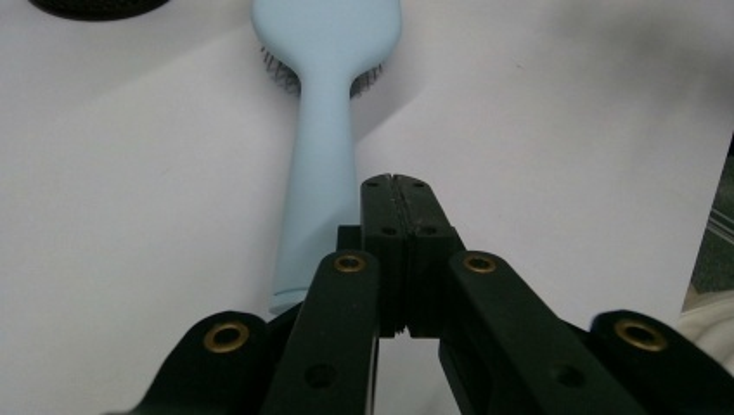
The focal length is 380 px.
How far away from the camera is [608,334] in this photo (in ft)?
0.192

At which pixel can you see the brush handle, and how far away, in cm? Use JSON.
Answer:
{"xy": [315, 182], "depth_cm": 12.9}

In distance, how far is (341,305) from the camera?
0.062 metres

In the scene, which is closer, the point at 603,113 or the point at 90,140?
the point at 90,140

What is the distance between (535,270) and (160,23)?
23.1 centimetres

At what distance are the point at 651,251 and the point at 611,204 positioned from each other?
2.7 centimetres

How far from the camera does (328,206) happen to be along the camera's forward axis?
0.124 meters

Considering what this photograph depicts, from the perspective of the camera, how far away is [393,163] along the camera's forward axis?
0.576 ft

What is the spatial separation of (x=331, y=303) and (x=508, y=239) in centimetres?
12.0

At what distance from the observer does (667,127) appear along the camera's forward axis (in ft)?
0.717

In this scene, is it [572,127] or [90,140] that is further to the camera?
[572,127]

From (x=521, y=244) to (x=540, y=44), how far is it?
15.7cm

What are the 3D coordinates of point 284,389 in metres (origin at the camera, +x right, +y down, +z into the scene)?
(-0.010, 0.023, 0.047)

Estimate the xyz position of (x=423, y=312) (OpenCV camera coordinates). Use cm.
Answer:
(1.2, 2.3, 8.1)

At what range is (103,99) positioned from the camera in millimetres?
174

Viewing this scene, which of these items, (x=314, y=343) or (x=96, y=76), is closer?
(x=314, y=343)

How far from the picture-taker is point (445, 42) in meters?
0.232

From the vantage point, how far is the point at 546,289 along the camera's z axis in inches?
5.98
